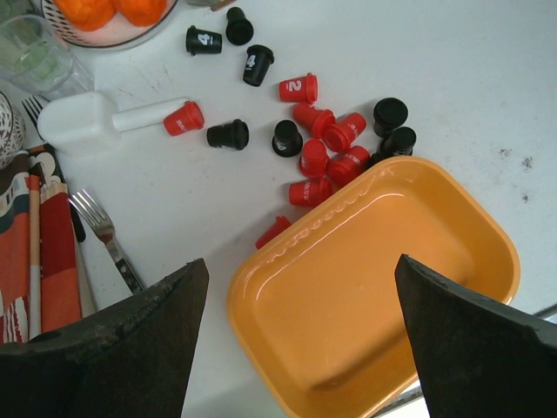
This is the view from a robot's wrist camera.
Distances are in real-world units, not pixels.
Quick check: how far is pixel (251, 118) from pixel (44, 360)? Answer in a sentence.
As the crow flies, pixel (251, 118) to pixel (44, 360) is 39.8 centimeters.
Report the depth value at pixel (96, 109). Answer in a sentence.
The z-distance from the camera to pixel (96, 109) is 40.7 centimeters.
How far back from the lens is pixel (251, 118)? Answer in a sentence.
The estimated depth of pixel (251, 118) from the camera is 42.7 centimeters.
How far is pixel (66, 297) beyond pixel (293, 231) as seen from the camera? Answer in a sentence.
From the viewpoint, pixel (66, 297) is farther than pixel (293, 231) by approximately 4.9 centimeters.
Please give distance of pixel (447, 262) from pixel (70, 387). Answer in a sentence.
Taking depth into account, pixel (447, 262) and pixel (70, 387) are 35.9 centimeters apart.
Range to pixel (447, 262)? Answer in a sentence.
The distance between the lens and pixel (447, 262) is 34.9 centimeters.
